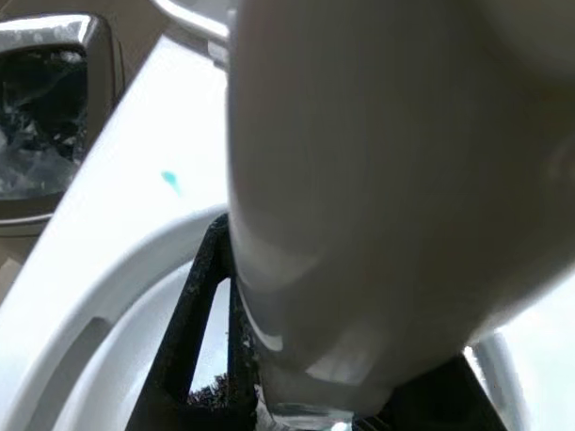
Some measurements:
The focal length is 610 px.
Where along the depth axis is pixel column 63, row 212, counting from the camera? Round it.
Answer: 16 inches
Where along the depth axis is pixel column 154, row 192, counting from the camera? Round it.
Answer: 15 inches
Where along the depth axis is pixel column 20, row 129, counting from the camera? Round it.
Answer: 25 inches
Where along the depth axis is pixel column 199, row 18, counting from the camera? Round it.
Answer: 15 inches
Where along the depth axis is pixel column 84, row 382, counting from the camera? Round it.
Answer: 16 inches
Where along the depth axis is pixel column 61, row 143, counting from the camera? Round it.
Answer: 25 inches
